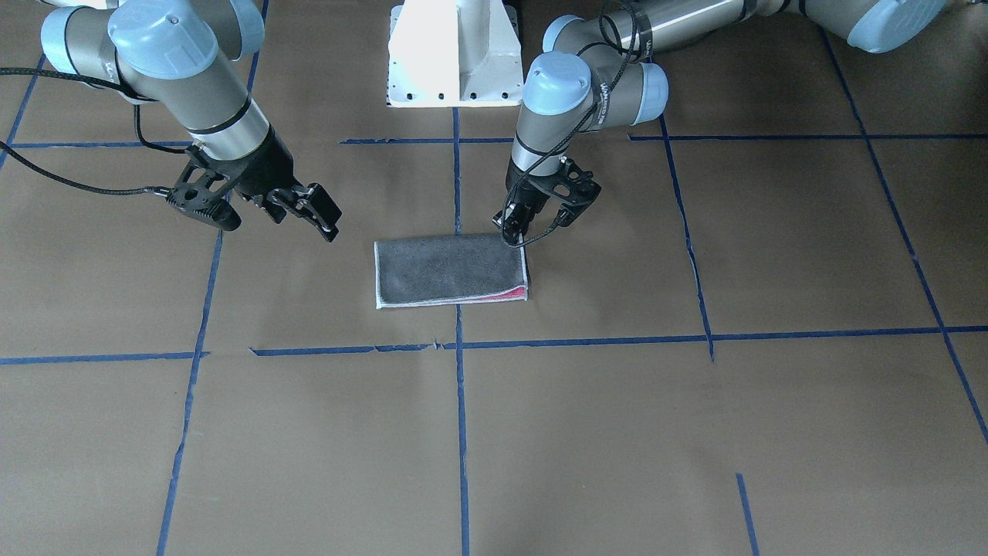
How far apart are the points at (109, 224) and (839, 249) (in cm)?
124.9
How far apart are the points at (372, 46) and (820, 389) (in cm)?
102.6
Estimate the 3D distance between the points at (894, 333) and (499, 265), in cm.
66.1
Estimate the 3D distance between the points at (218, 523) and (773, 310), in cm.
89.6
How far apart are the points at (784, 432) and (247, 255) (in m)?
0.892
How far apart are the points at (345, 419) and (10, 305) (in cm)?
56.1
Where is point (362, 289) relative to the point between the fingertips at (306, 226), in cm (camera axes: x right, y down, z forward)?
4.4, 8.8, 13.0
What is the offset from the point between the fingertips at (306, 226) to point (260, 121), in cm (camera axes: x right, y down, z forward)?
1.2, -9.3, -17.3
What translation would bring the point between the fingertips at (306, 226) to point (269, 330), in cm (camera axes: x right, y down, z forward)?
-9.2, 15.2, 9.7
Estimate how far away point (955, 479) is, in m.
0.784
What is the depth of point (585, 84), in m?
0.630
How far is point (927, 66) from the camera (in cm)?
113.2
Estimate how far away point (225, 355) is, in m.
0.812
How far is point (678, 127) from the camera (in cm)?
102.9
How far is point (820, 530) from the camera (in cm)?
74.7
